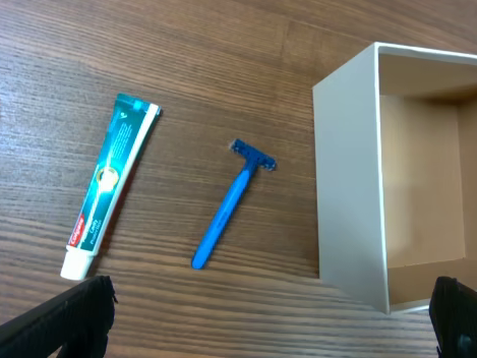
**Please indicate whether the toothpaste tube at 136,113 is to the left or right of the robot's gripper in the image.**
left

**Would the fingertips overshoot the level of the toothpaste tube at 136,113 were the gripper moved 90 mm forward along its axis? Reply YES or NO.**
NO

